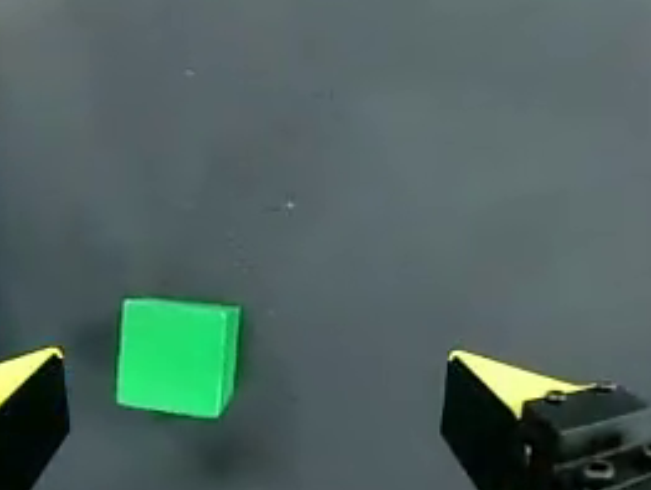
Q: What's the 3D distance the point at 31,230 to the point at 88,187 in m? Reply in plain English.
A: Straight line: 0.027 m.
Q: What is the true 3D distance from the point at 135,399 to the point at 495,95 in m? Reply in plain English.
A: Roughly 0.156 m.
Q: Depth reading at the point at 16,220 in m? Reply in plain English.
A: 0.165 m, roughly.
